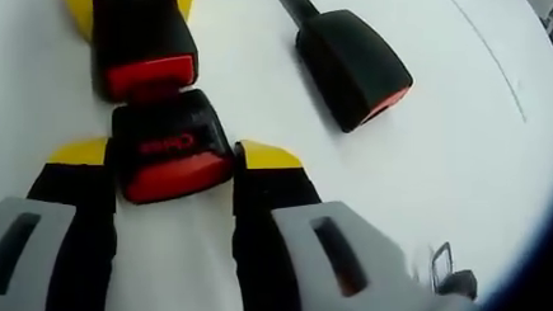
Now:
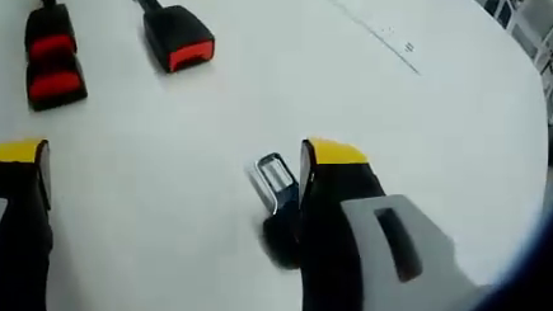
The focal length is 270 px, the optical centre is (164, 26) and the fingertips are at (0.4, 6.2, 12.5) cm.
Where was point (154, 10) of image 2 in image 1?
[311, 15]
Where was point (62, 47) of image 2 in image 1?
[174, 78]
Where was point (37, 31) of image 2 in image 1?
[118, 42]
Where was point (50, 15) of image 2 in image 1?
out of view
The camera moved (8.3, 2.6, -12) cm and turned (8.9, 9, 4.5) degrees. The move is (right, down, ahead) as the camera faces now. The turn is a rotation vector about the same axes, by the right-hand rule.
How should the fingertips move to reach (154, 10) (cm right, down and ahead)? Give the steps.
Match in image 1: (311, 15)
Lens distortion: too large to triangulate
Estimated depth: about 28.0 cm
Right of the camera = (x - centre x) * depth / focal length = (154 - 164) * 28.0 / 270 = -1.0 cm
Down from the camera = (y - centre y) * depth / focal length = (10 - 26) * 28.0 / 270 = -1.7 cm
Offset = (right, down, depth) - fingertips = (-1.0, -1.7, 28.0) - (0.4, 6.2, 12.5) = (-1.4, -7.9, 15.5) cm
Would the fingertips close on that exact spot? no
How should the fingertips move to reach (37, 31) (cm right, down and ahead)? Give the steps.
Match in image 1: (118, 42)
Lens distortion: small
Without the rotation = (118, 42) rotated by (-8.9, -9, -4.5) degrees = (74, 92)
Shift in y = 92 - 31 = 61 px
Pixels from centre = 92 - 26 = 66 px
Depth = (focal length * move down - pixels from centre * move ahead) / shift = (270 * 2.6 - 66 * (-12)) / 61 = (702 - (-792)) / 61 = 1494 / 61 = 24.5 cm
Right of the camera: about -12.6 cm
Down from the camera: about 0.4 cm
Offset = (right, down, depth) - fingertips = (-12.6, 0.4, 24.5) - (0.4, 6.2, 12.5) = (-13.0, -5.8, 12.0) cm
Would the fingertips close on that exact spot? no
